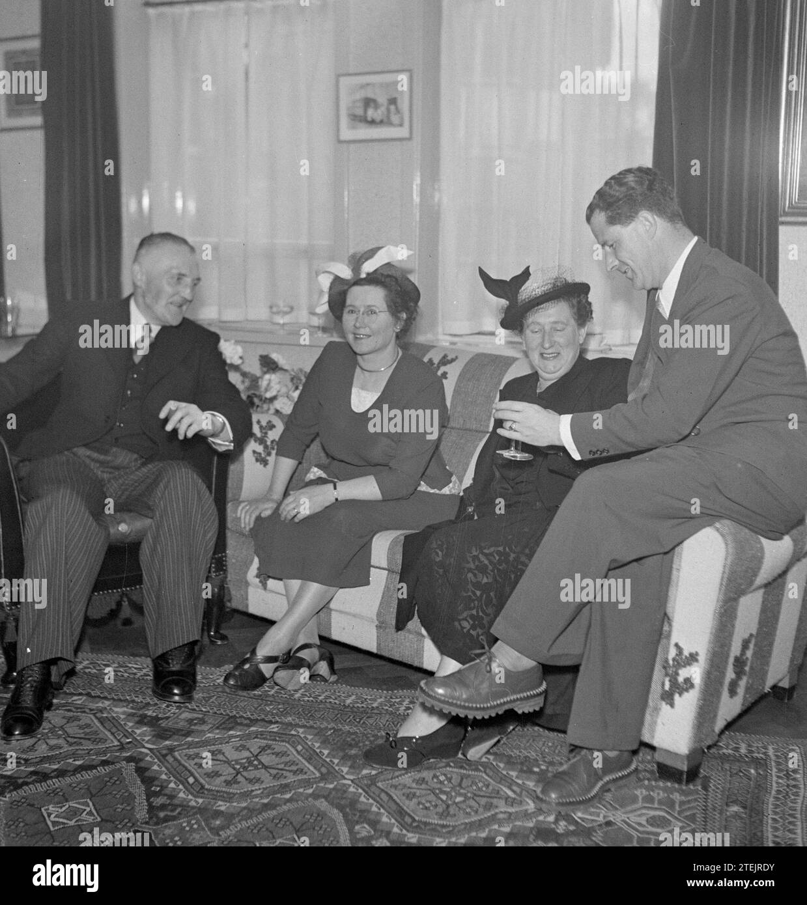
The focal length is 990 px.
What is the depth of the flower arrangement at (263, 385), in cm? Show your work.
Edge pixels: (219, 347), (307, 373)
Real size ≈ 34.0 cm
Apparent size = sqrt((307 - 219)^2 + (373 - 347)^2) = 92 px
Distance from the camera = focal length * real size / apparent size = 990 * 34.0 / 92 = 365.9 cm
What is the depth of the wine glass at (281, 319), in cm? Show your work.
Edge pixels: (281, 302), (281, 331)
Real size ≈ 13.5 cm
Apparent size = 331 - 302 = 29 px
Distance from the camera = focal length * real size / apparent size = 990 * 13.5 / 29 = 460.9 cm
